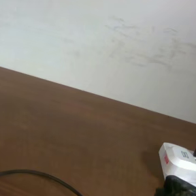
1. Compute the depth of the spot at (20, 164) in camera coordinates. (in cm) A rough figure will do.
32 centimeters
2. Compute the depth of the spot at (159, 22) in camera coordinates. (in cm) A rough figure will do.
55 centimeters
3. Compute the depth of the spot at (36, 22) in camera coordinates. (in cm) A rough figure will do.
57 centimeters
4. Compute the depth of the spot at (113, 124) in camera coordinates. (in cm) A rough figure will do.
51 centimeters
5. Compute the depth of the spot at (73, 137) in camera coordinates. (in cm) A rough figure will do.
42 centimeters
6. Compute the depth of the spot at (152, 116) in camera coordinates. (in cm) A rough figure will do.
61 centimeters
